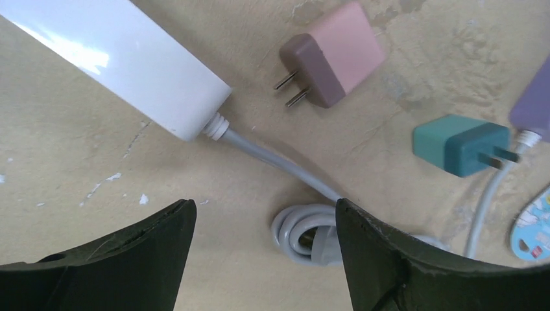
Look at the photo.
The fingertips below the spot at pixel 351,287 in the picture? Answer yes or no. No.
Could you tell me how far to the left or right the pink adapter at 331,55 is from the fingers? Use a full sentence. Seen from the wrist camera, the pink adapter at 331,55 is offset from the fingertips by 3.5 centimeters to the right.
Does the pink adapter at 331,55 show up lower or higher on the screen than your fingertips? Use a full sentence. The pink adapter at 331,55 is higher in the picture.
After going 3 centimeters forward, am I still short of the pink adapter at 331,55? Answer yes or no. Yes.
